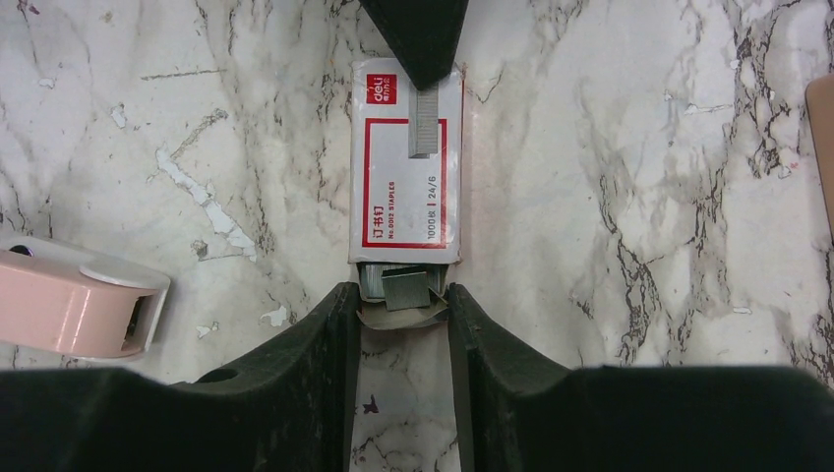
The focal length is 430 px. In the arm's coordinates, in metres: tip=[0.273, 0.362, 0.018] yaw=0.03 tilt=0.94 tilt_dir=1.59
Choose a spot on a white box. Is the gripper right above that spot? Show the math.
White box: at (406, 189)
Where the gripper would land: (404, 292)
Gap right in the picture ≈ 0.001 m
Gap up in the picture ≈ 0.034 m
Picture right, in the arm's axes = (cos(yaw), sin(yaw)) = (cos(0.03), sin(0.03)) = (1.000, 0.030)
Picture up, in the arm's axes = (-sin(yaw), cos(yaw)) = (-0.030, 1.000)
Move = gap right * picture right + gap up * picture up = 0.001 * (1.000, 0.030) + 0.034 * (-0.030, 1.000) = (0.000, 0.034) m
New position = tip + move = (0.273, 0.362) + (0.000, 0.034) = (0.273, 0.396) m
Distance to move = sqrt(0.000^2 + 0.034^2) = 0.034 m
Lined up (within 0.02 m)? 0.034 >= 0.02, so no
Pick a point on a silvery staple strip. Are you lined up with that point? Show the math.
Silvery staple strip: at (424, 97)
Where the gripper would land: (404, 292)
Gap right in the picture ≈ 0.007 m
Gap up in the picture ≈ 0.065 m
Picture right, in the arm's axes = (cos(yaw), sin(yaw)) = (cos(0.03), sin(0.03)) = (1.000, 0.030)
Picture up, in the arm's axes = (-sin(yaw), cos(yaw)) = (-0.030, 1.000)
Move = gap right * picture right + gap up * picture up = 0.007 * (1.000, 0.030) + 0.065 * (-0.030, 1.000) = (0.005, 0.065) m
New position = tip + move = (0.273, 0.362) + (0.005, 0.065) = (0.278, 0.427) m
Distance to move = sqrt(0.005^2 + 0.065^2) = 0.065 m
Lined up (within 0.02 m)? 0.065 >= 0.02, so no
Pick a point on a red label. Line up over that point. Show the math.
Red label: at (381, 81)
Where the gripper would land: (404, 292)
Gap right in the picture ≈ -0.007 m
Gap up in the picture ≈ 0.070 m
Picture right, in the arm's axes = (cos(yaw), sin(yaw)) = (cos(0.03), sin(0.03)) = (1.000, 0.030)
Picture up, in the arm's axes = (-sin(yaw), cos(yaw)) = (-0.030, 1.000)
Move = gap right * picture right + gap up * picture up = -0.007 * (1.000, 0.030) + 0.070 * (-0.030, 1.000) = (-0.009, 0.070) m
New position = tip + move = (0.273, 0.362) + (-0.009, 0.070) = (0.264, 0.432) m
Distance to move = sqrt((-0.009)^2 + 0.070^2) = 0.071 m
Lined up before the move (within 0.02 m)? 0.071 >= 0.02, so no
